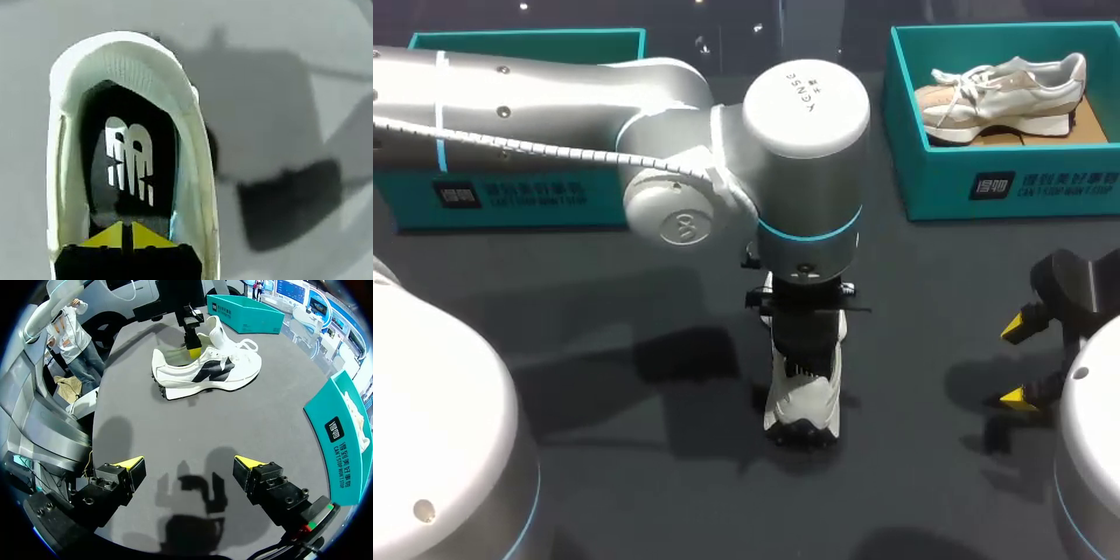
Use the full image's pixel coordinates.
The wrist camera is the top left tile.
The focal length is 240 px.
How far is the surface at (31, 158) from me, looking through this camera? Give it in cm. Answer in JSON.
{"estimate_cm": 16.7}
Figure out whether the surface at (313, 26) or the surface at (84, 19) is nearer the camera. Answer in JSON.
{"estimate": "surface at (84, 19)"}
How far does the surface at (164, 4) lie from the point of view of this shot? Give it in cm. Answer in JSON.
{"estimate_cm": 17.6}
